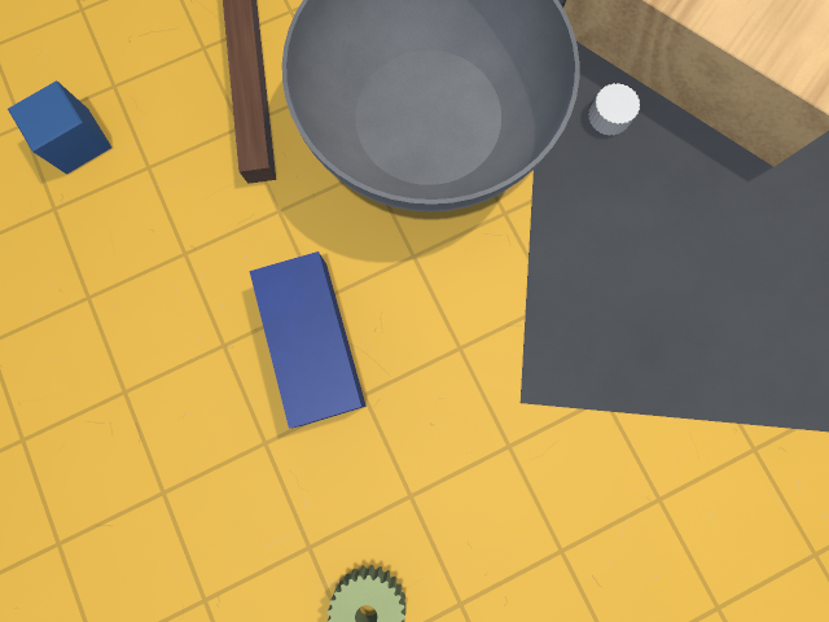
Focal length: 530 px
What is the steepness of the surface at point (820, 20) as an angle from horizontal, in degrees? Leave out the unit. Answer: 0
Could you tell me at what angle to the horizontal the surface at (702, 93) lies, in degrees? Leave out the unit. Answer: 90
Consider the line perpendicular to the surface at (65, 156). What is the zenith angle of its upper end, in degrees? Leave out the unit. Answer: 90
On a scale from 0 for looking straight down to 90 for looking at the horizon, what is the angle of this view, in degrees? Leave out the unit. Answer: 10
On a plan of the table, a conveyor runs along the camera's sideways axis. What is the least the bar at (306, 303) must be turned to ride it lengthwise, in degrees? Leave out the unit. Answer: 73
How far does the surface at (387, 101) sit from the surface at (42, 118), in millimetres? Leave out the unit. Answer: 170
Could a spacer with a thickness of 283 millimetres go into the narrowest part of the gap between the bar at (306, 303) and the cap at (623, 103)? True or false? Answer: false
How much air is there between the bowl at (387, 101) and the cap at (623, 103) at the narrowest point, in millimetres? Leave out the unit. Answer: 32
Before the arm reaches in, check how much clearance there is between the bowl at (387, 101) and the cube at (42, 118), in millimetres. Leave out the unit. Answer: 107
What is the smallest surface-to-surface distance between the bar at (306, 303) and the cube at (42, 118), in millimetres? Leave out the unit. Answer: 113
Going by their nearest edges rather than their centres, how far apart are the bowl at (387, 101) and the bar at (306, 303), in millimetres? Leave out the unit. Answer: 34
